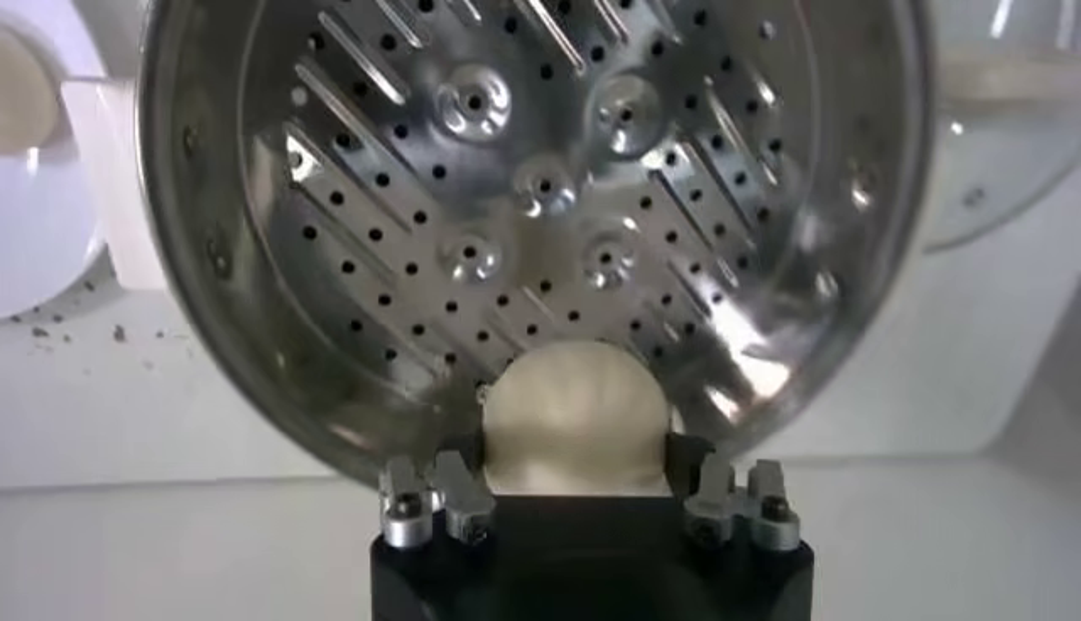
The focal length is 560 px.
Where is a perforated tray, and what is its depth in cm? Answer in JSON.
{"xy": [558, 220], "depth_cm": 28.6}
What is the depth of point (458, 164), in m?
0.269
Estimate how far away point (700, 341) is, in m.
0.325
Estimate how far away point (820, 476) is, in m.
0.574
